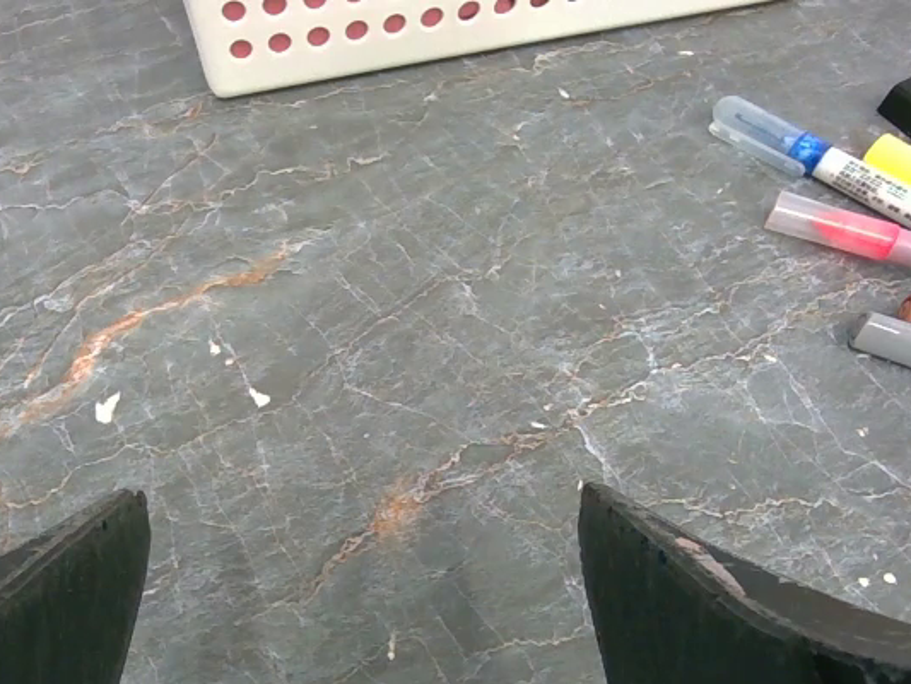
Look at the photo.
Check the distance from my fingertips to the dark grey pen cap @ (x=886, y=337).
A) 18 cm
B) 36 cm
=> A
